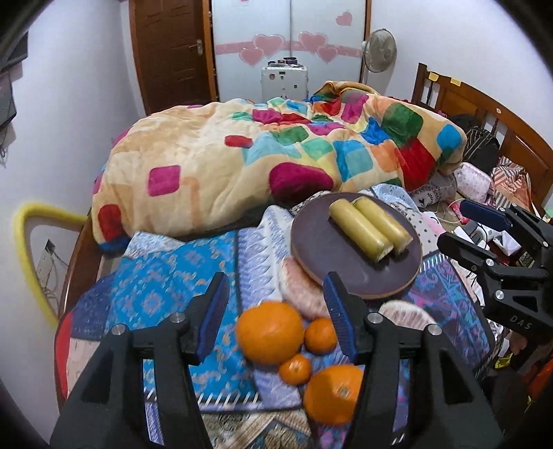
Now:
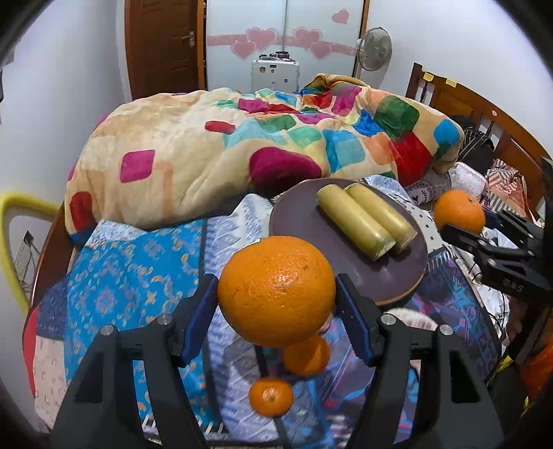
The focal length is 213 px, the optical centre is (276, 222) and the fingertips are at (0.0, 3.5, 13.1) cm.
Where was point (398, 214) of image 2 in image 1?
[397, 223]
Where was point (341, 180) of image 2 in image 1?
[350, 194]
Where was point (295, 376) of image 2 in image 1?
[314, 353]
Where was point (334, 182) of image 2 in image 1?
[344, 196]
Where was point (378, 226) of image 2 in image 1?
[379, 234]
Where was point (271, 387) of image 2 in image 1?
[295, 360]
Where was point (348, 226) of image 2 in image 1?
[355, 234]
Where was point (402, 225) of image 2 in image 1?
[400, 232]
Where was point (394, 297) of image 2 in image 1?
[390, 291]
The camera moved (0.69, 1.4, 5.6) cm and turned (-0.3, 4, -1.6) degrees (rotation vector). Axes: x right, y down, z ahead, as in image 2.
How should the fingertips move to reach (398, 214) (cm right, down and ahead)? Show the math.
Match in image 1: (397, 223)
Lens distortion: too large to triangulate
Depth by eye ≈ 22.2 cm
Right of the camera ≈ 14.3 cm
Down from the camera ≈ -0.9 cm
From the fingertips = (right, down, depth) − fingertips = (14.3, -0.9, 22.2) − (0.0, 3.5, 13.1) = (14.3, -4.4, 9.1) cm
Between the fingers? no
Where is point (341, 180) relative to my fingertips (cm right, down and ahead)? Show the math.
Match in image 1: (350, 194)
Lens distortion: small
With the camera's turn undone = (350, 194) rotated by (0.3, -4, 1.6) degrees = (334, 195)
Parallax in y = 195 − 180 = 15 px
Pixels from centre = 195 − 222 = -27 px
Depth = (focal length × move down − pixels from centre × move ahead) ÷ parallax = (213 × 1.4 − (-27) × 5.6) ÷ 15 = (298.2 − (-151.2)) ÷ 15 = 449.4 ÷ 15 = 30.0 cm
Right of the camera ≈ 9.5 cm
Down from the camera ≈ -6.1 cm
From the fingertips = (right, down, depth) − fingertips = (9.5, -6.1, 30.0) − (0.0, 3.5, 13.1) = (9.5, -9.6, 16.9) cm
Between the fingers? no
